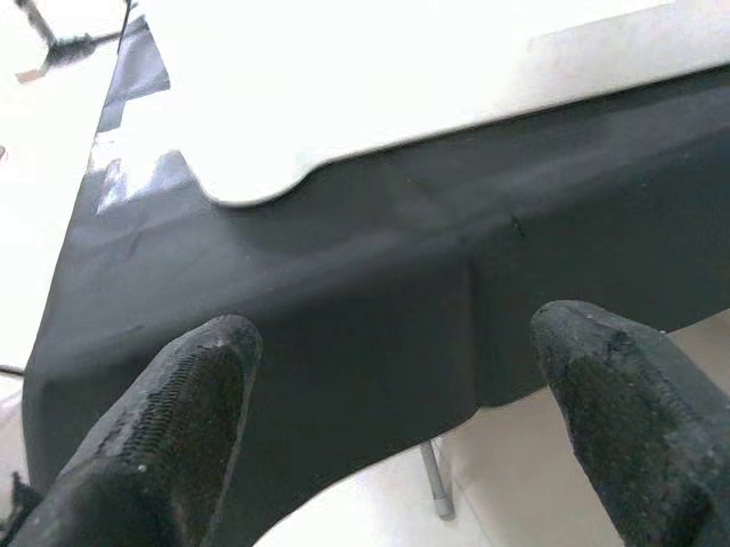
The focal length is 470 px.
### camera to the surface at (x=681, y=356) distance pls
6.8 centimetres.

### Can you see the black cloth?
Yes.

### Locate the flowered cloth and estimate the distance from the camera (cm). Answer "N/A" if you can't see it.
N/A

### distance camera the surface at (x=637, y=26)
21.1 centimetres.

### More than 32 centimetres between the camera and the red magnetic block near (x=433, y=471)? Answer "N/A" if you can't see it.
N/A

